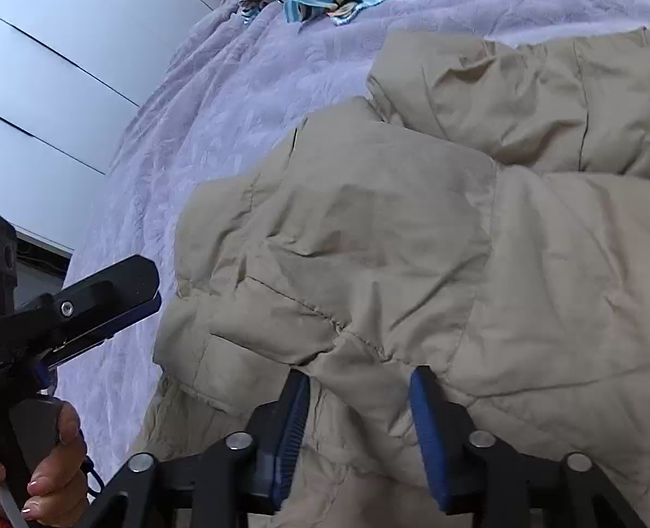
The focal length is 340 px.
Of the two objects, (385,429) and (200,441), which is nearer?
(385,429)

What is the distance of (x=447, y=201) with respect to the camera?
0.156 metres

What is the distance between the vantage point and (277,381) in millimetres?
179

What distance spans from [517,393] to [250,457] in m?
0.104

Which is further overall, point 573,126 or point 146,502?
point 573,126

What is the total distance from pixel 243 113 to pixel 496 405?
41.5 centimetres

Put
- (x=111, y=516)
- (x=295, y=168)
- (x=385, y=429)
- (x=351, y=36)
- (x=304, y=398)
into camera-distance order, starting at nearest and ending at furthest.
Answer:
(x=111, y=516), (x=304, y=398), (x=385, y=429), (x=295, y=168), (x=351, y=36)

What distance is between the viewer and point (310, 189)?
0.196 m

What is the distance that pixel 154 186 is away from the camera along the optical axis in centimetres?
45.9

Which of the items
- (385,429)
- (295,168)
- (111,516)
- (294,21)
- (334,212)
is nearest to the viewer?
(111,516)

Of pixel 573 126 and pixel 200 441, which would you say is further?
pixel 200 441

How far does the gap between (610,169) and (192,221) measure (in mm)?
296

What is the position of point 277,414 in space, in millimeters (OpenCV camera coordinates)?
(-14, 43, 90)

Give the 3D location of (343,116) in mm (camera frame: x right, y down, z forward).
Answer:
(11, -105, 221)

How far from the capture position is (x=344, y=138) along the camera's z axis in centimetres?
21.3

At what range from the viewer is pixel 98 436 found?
12.89 inches

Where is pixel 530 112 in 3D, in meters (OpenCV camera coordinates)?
(0.102, -0.081, 0.137)

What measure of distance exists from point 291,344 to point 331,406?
38mm

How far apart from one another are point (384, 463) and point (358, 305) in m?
0.077

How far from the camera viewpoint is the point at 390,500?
131 millimetres

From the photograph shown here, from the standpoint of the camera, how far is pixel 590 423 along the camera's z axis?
3.39 inches

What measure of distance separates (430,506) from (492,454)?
0.089 meters

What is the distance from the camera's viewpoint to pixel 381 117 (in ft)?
0.684
